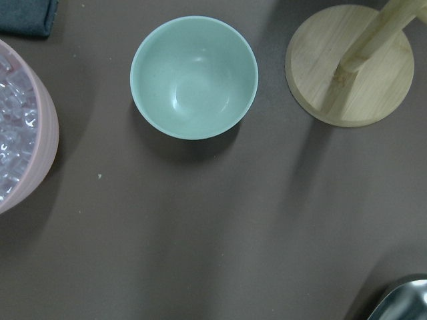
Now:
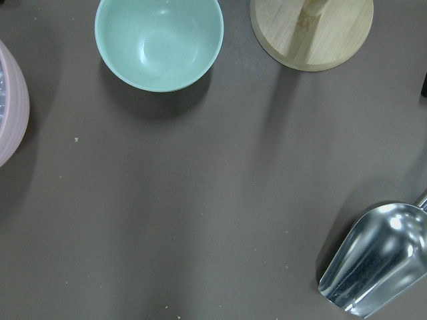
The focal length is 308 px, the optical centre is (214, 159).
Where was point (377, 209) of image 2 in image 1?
[411, 282]
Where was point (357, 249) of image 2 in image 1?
out of view
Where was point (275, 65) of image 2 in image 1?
[307, 118]
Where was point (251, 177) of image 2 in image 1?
[275, 232]
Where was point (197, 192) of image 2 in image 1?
[216, 242]
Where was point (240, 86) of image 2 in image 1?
[269, 136]
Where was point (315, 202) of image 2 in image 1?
[342, 265]
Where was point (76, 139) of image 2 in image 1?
[99, 175]
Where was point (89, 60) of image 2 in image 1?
[121, 99]
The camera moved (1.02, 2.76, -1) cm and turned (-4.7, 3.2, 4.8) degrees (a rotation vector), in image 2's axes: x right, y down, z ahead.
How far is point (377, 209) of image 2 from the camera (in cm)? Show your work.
Match in image 1: (411, 282)
Lens distortion: small
Corrected for the turn = (411, 282) rotated by (4.7, -3.2, -4.8) degrees = (391, 235)
Disparity in y = 235 − 209 = 26 px
Pixels from centre = 235 − 159 = 76 px
Depth = (focal length × move down − pixels from centre × move ahead) ÷ disparity = (308 × 2.76 − 76 × (-1)) ÷ 26 = (850.08 − (-76)) ÷ 26 = 926.08 ÷ 26 = 35.6 cm
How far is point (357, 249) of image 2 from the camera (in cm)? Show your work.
Match in image 1: out of view, so can't triangulate
Depth ≈ 35.6 cm
